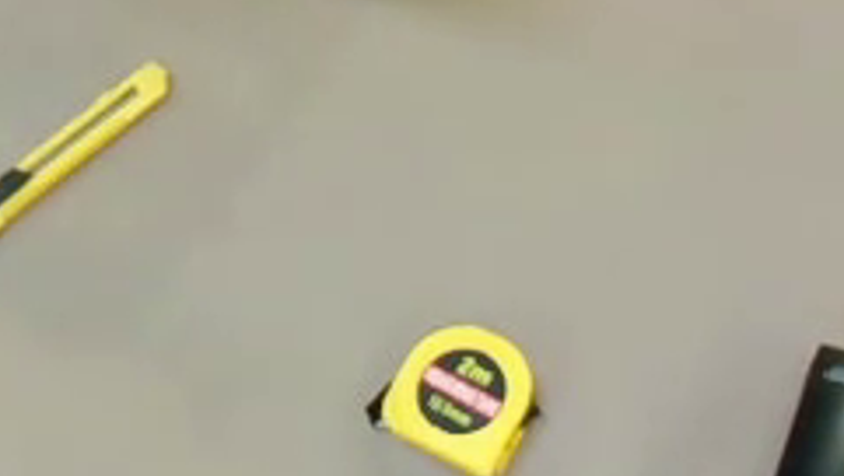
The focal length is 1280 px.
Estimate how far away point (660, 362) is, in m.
0.535
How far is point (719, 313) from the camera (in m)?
0.534
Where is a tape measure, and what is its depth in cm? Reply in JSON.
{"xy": [464, 397], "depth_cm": 53.4}
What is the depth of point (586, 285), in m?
0.560
